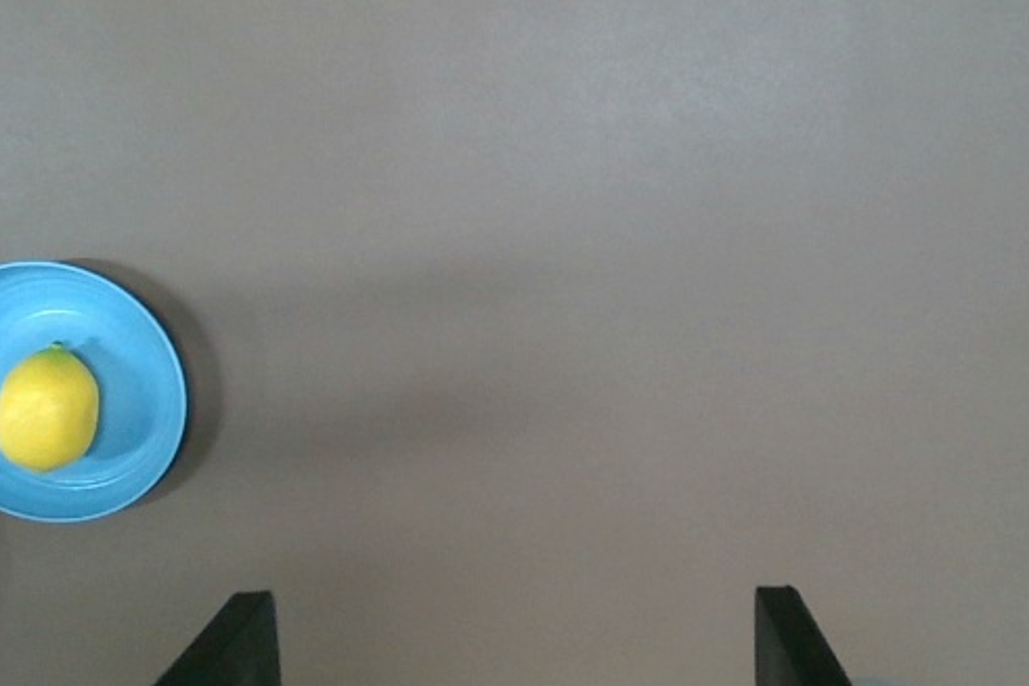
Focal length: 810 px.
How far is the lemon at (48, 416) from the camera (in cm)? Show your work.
Physical span ≈ 7.7 cm
Edges: (21, 363), (70, 460)
Span in pixels = √((70 − 21)² + (460 − 363)²) = 109 px
Distance = focal length × physical span ÷ span in pixels = 810 × 7.7 ÷ 109 = 57.2 cm
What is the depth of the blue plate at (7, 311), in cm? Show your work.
Physical span ≈ 20.1 cm
Edges: (47, 263), (47, 521)
Span in pixels = 521 − 263 = 258 px
Distance = focal length × physical span ÷ span in pixels = 810 × 20.1 ÷ 258 = 63.1 cm
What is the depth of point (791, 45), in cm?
58.4
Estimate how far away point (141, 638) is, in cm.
65.8
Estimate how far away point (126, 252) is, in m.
0.602
